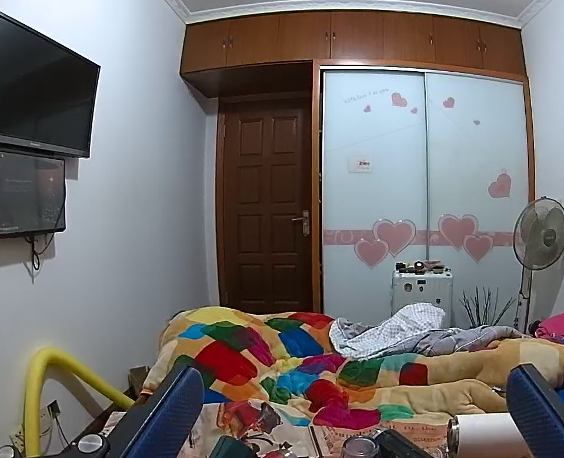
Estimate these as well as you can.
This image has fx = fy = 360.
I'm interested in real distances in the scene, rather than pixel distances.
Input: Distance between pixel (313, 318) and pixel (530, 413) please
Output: Roughly 133.5 centimeters
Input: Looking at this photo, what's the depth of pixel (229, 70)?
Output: Roughly 253.4 centimeters
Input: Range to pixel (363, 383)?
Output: Roughly 94.4 centimeters
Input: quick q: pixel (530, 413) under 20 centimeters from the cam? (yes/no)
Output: Yes
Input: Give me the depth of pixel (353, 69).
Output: Roughly 233.8 centimeters
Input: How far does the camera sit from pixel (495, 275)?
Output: Roughly 216.0 centimeters
